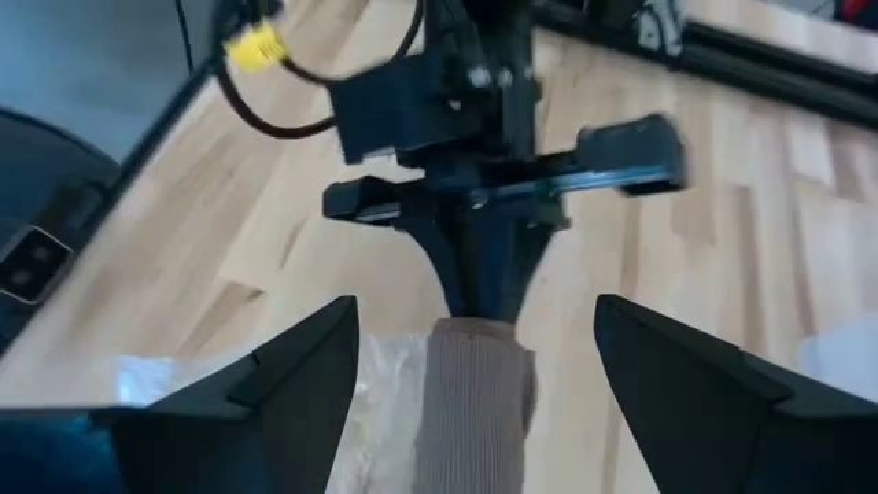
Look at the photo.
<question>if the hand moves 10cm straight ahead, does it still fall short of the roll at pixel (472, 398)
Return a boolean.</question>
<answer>False</answer>
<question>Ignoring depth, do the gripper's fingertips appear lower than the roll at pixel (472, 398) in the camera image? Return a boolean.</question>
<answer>False</answer>
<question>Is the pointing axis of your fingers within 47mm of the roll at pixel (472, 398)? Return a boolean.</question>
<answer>False</answer>
